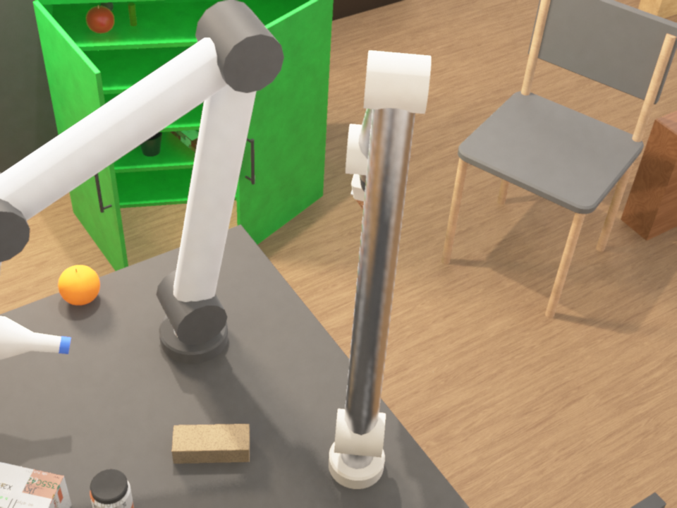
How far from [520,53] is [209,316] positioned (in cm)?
265.1

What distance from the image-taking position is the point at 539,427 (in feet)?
8.762

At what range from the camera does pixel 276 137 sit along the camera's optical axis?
291.7cm

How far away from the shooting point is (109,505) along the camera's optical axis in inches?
61.02

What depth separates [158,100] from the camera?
147.2 cm

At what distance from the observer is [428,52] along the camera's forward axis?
13.237 ft

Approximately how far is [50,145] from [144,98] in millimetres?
163

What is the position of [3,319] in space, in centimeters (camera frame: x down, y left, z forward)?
(11.4, 58.0, 165.2)

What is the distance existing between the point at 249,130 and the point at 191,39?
33.5cm

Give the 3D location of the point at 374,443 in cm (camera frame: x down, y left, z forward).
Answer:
(32.3, -6.2, 162.8)

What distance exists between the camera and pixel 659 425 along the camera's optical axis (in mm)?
2695

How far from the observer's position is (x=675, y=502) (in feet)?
8.265

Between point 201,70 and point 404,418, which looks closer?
point 201,70

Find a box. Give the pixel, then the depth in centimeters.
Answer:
(211, 443), 170.9 centimeters

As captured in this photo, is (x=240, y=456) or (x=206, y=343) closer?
(x=240, y=456)

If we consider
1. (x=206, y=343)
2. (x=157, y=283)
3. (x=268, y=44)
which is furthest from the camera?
(x=157, y=283)

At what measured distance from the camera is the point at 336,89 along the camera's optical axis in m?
3.806

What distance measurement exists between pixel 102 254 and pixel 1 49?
706mm
